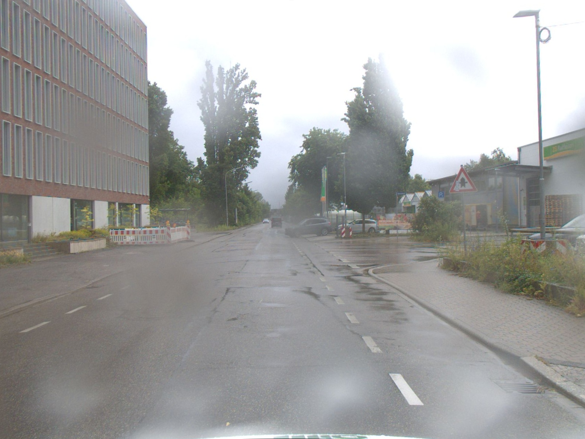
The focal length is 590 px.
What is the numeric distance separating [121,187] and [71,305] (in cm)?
4236

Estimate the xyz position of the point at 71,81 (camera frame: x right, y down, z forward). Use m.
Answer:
(-16.06, -9.59, 42.84)

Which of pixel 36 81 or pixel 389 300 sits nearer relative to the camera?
pixel 389 300

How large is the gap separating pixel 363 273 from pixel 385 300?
6657 mm

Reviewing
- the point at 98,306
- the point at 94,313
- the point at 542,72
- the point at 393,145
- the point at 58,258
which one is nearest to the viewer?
the point at 94,313

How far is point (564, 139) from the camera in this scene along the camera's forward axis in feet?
172

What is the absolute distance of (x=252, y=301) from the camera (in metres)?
11.6

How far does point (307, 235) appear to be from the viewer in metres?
54.4

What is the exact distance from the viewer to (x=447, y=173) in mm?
17770

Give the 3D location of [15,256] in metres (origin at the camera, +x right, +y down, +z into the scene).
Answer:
(-11.46, 1.45, 24.37)

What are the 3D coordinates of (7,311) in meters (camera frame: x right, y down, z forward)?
(-5.96, 1.83, 12.34)

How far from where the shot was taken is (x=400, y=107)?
48938 millimetres

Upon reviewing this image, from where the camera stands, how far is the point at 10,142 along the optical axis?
33.5 metres

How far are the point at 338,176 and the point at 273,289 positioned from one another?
58.8 metres

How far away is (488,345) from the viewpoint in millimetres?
7640

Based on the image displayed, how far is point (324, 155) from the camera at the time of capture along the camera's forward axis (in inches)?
2827

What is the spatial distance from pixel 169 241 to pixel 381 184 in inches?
693

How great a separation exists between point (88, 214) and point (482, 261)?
32039 millimetres

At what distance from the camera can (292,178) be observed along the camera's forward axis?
75040mm

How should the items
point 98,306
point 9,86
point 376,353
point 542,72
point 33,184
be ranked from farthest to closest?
1. point 33,184
2. point 9,86
3. point 542,72
4. point 98,306
5. point 376,353

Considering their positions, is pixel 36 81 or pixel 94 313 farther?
pixel 36 81

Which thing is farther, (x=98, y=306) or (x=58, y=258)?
(x=58, y=258)

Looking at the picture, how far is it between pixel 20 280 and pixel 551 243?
1560 centimetres
